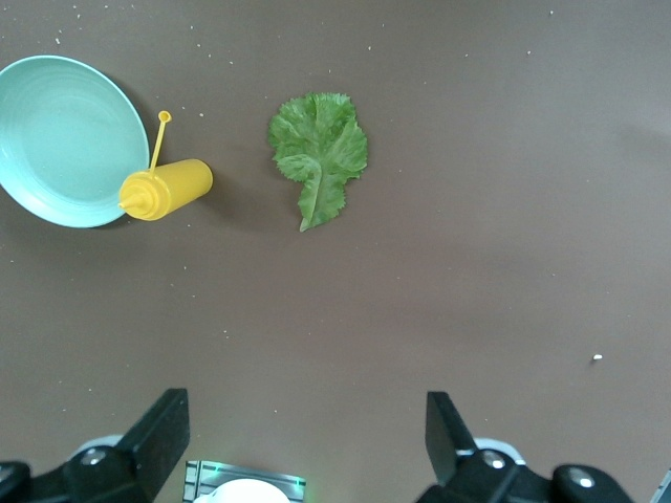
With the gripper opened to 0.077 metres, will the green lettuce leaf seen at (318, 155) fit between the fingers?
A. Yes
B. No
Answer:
B
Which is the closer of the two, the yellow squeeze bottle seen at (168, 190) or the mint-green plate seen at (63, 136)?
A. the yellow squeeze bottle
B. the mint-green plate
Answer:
A
